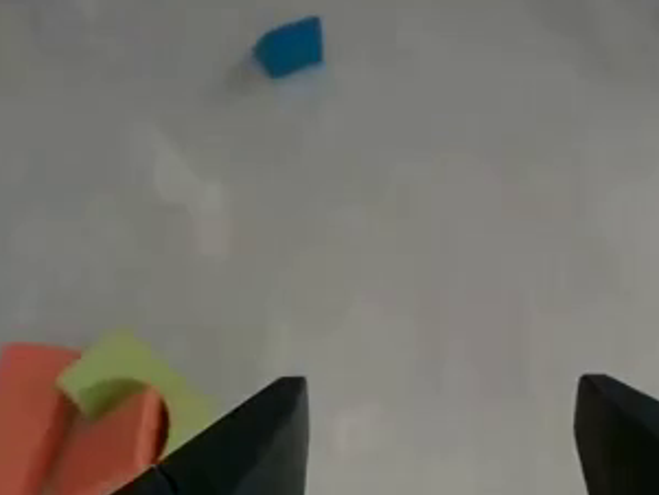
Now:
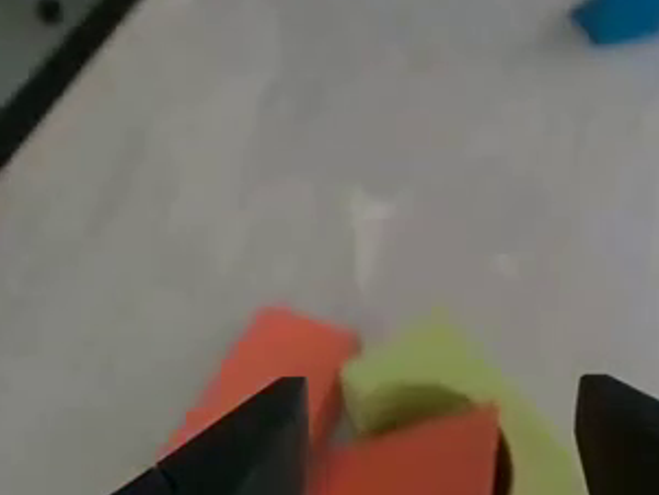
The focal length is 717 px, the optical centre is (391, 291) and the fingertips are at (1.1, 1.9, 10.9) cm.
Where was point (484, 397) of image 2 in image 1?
[158, 381]
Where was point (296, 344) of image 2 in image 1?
[37, 366]
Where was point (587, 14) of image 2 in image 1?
[262, 53]
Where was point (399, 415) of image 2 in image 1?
[107, 402]
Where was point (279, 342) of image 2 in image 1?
[26, 368]
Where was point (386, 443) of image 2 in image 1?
[98, 425]
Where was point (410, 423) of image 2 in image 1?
[111, 409]
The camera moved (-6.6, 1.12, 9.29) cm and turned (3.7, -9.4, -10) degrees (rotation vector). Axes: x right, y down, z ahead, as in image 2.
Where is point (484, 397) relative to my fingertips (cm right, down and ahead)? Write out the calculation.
Same point in image 1: (158, 381)
Lens distortion: small
With the camera's turn undone = (158, 381) rotated by (-3.7, 9.4, 10) degrees = (265, 393)
Parallax in x = 265 - 484 = -219 px
Pixels from centre = 265 - 391 = -126 px
Depth = (focal length * move right - pixels from centre * move ahead) / parallax = (717 * (-6.6) - (-126) * 9.29) / (-219) = (-4732.2 - (-1170.54)) / (-219) = -3561.66 / (-219) = 16.3 cm
Right of the camera = (x - centre x) * depth / focal length = (484 - 391) * 16.3 / 717 = 2.1 cm
Down from the camera = (y - centre y) * depth / focal length = (397 - 291) * 16.3 / 717 = 2.4 cm
From the fingertips = (right, down, depth) - fingertips = (2.1, 2.4, 16.3) - (1.1, 1.9, 10.9) = (1.0, 0.5, 5.4) cm
Between the fingers? no
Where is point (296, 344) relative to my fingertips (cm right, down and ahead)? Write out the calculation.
Same point in image 1: (37, 366)
Lens distortion: small
With the camera's turn undone = (37, 366) rotated by (-3.7, 9.4, 10) degrees = (161, 357)
Parallax in x = 161 - 296 = -135 px
Pixels from centre = 161 - 391 = -230 px
Depth = (focal length * move right - pixels from centre * move ahead) / parallax = (717 * (-6.6) - (-230) * 9.29) / (-135) = (-4732.2 - (-2136.7)) / (-135) = -2595.5 / (-135) = 19.2 cm
Right of the camera = (x - centre x) * depth / focal length = (296 - 391) * 19.2 / 717 = -2.5 cm
Down from the camera = (y - centre y) * depth / focal length = (344 - 291) * 19.2 / 717 = 1.4 cm
From the fingertips = (right, down, depth) - fingertips = (-2.5, 1.4, 19.2) - (1.1, 1.9, 10.9) = (-3.6, -0.5, 8.3) cm
Between the fingers? no
